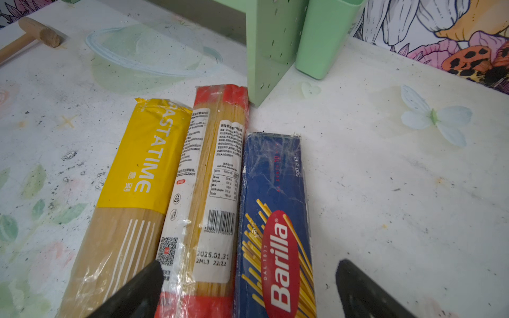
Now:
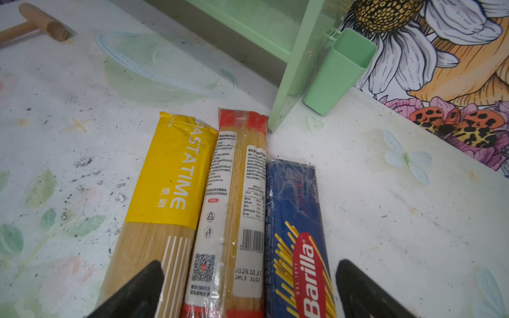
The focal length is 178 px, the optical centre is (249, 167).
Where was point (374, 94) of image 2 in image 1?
[391, 45]
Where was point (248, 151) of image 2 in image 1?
[221, 126]
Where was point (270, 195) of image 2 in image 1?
[244, 172]
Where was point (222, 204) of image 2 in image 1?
[189, 184]
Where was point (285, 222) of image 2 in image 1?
[257, 200]
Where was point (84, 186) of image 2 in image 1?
[69, 177]
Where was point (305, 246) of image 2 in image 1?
[277, 225]
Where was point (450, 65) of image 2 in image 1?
out of view
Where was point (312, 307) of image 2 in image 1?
[281, 295]
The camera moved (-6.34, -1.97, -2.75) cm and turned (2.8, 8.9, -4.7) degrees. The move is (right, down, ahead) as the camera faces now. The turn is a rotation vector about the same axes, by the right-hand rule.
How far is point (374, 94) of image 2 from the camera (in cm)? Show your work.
In image 1: (391, 45)
Lens distortion: small, but non-square pixels can throw off triangulation
Estimated depth: about 43.1 cm
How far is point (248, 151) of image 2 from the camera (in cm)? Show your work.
In image 1: (221, 126)
Lens distortion: small
Corrected for the turn = (221, 126) rotated by (-2.8, -8.9, 4.7) degrees = (195, 130)
Parallax in x = 195 - 248 = -53 px
Pixels from centre = 195 - 249 = -54 px
Depth = (focal length * move right - pixels from centre * move ahead) / parallax = (178 * (-6.34) - (-54) * (-2.75)) / (-53) = (-1128.52 - 148.5) / (-53) = -1277.02 / (-53) = 24.1 cm
